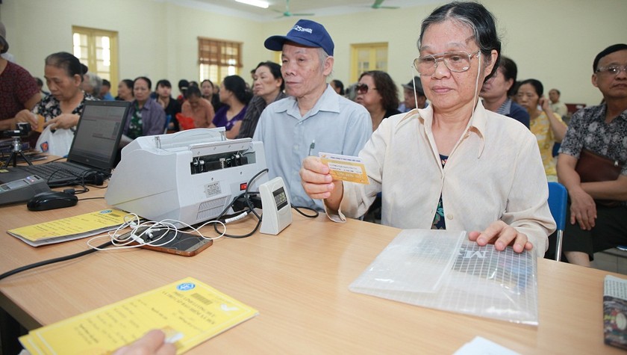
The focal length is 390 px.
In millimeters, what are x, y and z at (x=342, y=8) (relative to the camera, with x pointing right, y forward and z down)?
(741, 9906, -4239)

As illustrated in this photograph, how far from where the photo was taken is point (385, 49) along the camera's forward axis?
31.9 feet

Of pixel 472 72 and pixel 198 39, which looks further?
pixel 198 39

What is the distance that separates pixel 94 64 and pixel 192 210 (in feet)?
28.7

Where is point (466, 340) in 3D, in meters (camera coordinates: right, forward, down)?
(0.25, 0.65, 0.27)

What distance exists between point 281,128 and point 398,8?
26.5 ft

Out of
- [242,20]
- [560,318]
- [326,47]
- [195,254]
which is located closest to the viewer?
[560,318]

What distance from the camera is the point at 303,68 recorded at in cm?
202

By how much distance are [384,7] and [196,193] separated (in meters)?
8.92

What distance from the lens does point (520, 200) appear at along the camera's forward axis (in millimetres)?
1233

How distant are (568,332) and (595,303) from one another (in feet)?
0.51

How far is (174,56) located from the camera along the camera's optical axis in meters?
9.46

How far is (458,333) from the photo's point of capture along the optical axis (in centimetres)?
67

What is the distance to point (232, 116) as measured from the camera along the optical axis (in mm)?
4379

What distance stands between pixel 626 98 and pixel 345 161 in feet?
6.74

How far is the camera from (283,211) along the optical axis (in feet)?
3.86

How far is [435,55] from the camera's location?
4.12 feet

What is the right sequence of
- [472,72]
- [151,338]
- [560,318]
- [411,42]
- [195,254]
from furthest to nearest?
[411,42], [472,72], [195,254], [560,318], [151,338]

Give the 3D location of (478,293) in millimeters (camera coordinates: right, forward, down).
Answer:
(320, 763, 224)

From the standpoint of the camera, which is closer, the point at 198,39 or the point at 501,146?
the point at 501,146

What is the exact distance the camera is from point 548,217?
1.16 m

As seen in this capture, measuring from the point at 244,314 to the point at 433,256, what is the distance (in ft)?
1.49

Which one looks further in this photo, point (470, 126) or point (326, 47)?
point (326, 47)
